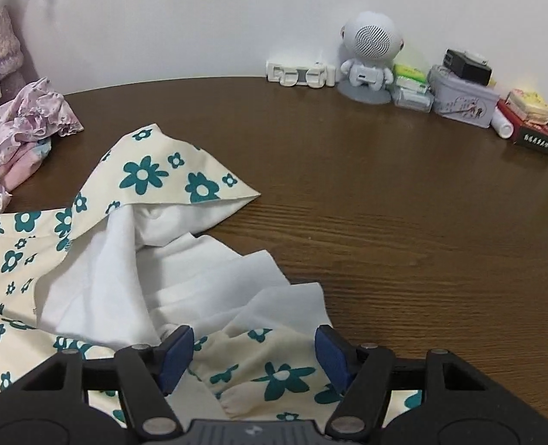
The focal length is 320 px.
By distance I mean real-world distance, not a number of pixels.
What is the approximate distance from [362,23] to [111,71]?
43.4 centimetres

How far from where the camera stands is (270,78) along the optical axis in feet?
1.508

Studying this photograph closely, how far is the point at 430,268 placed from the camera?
22.6 cm

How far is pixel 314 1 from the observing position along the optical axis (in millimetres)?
395

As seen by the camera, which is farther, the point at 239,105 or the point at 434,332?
the point at 239,105

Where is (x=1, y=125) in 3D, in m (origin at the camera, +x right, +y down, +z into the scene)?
(-0.373, -0.150, 0.314)

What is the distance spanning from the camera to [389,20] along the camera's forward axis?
0.354 meters

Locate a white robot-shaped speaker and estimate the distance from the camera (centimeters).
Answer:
(370, 57), 38.9 centimeters

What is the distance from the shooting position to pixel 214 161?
25.1 centimetres

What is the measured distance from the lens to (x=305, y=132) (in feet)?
1.171

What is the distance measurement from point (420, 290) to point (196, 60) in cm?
47.8

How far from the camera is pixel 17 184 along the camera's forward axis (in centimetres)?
29.7

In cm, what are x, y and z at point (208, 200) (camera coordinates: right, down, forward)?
(-4.7, -1.6, 23.0)

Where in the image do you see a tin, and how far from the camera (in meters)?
(462,101), 0.388 meters

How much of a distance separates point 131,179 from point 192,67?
380mm

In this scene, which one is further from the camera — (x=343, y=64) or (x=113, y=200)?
(x=343, y=64)

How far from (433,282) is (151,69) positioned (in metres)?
0.533

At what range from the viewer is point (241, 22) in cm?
43.0

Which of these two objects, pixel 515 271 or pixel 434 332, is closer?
pixel 434 332
